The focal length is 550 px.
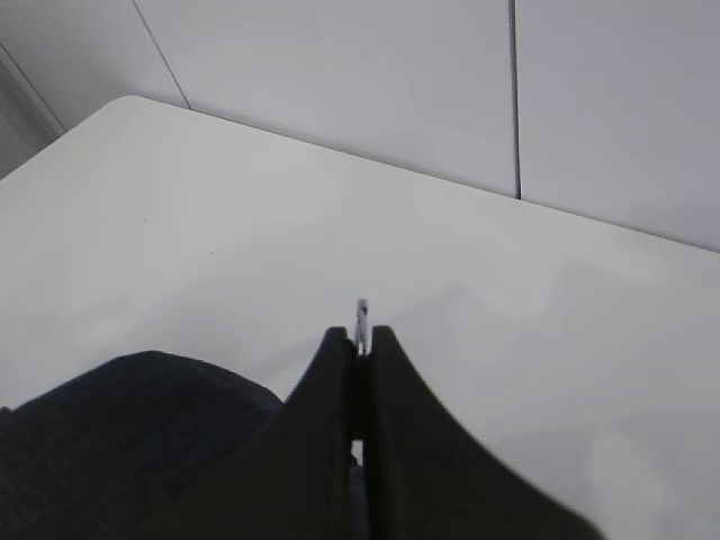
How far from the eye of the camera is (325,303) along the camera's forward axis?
39.4 centimetres

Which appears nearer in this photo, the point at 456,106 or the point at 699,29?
the point at 699,29

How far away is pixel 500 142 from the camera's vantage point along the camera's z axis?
15.23 inches

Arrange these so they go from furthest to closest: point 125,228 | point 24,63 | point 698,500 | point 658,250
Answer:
1. point 24,63
2. point 125,228
3. point 658,250
4. point 698,500

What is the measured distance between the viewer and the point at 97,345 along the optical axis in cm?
42.1

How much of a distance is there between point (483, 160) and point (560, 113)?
0.079m

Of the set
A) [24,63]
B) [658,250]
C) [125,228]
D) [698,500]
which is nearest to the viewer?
[698,500]

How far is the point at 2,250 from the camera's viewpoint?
0.539 metres

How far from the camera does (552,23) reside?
0.988 ft

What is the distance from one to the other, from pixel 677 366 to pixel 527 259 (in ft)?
0.362

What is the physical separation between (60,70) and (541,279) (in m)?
0.740

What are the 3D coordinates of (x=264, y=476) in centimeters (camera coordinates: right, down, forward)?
(-1.2, 2.8, 6.7)

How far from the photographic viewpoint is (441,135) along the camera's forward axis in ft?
1.372

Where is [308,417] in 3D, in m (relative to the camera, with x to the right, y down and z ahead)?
(-0.008, 0.025, 0.082)

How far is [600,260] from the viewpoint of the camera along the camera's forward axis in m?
0.359

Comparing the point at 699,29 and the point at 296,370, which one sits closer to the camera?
the point at 699,29

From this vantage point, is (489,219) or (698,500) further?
(489,219)

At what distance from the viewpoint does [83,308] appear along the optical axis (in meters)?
0.453

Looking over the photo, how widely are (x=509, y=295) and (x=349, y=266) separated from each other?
0.391ft

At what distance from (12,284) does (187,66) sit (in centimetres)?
26.7

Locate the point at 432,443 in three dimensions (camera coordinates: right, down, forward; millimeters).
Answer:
(10, 26, 75)

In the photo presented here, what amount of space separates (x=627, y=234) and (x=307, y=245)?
0.230m

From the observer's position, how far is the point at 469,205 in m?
0.423
